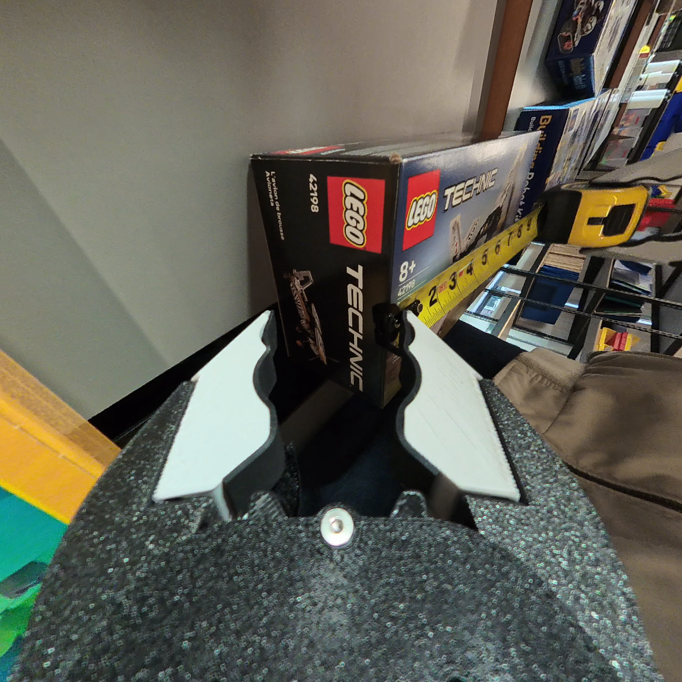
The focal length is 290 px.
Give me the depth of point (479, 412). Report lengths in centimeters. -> About 8.0 centimeters.
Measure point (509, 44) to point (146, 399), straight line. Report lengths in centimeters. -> About 51.9 centimeters.
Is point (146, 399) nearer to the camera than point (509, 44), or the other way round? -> Point (146, 399).
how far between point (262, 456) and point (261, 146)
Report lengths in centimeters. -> About 16.0 centimeters.
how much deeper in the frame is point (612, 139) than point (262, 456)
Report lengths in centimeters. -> About 407.1 centimeters.
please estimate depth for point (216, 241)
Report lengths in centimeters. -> About 15.4 centimeters.
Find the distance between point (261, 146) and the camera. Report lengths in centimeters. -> About 15.4 centimeters.
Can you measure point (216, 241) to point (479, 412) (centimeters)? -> About 14.8 centimeters.
